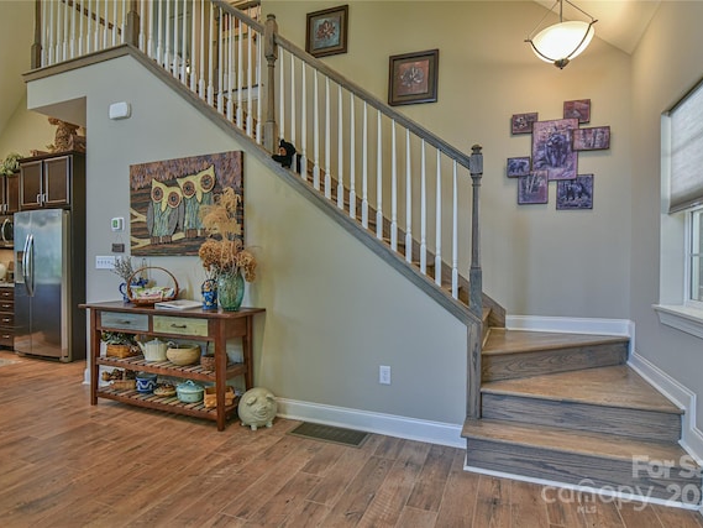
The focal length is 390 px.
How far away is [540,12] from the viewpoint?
326cm

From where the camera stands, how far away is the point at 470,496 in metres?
1.91

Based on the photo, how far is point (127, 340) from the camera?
131 inches

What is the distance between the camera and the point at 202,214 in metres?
2.96

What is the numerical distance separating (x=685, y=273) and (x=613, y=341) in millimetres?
755

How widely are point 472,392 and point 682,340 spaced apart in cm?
117

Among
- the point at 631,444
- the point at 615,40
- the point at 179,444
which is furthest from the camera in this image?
the point at 615,40

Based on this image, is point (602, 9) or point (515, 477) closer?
point (515, 477)

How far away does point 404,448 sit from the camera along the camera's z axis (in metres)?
2.39

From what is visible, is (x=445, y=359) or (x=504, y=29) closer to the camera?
(x=445, y=359)

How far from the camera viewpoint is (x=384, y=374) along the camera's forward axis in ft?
8.50

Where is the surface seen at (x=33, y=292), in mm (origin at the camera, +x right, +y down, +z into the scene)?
(-3685, 331, 4634)

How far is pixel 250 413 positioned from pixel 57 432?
1.29 meters

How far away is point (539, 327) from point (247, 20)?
11.4 ft

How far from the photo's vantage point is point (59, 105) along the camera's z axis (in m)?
3.94

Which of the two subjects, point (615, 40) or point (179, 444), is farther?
point (615, 40)

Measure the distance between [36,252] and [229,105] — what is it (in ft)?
10.5

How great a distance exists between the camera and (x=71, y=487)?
6.66ft

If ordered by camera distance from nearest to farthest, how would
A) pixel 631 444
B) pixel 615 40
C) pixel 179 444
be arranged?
pixel 631 444
pixel 179 444
pixel 615 40

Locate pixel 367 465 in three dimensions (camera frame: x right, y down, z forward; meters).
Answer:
(0.09, 1.15, 2.20)

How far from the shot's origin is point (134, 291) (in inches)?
124

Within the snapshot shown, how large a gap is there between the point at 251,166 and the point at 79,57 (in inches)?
88.0

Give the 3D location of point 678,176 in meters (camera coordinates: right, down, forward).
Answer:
(1.96, -0.52, 2.25)
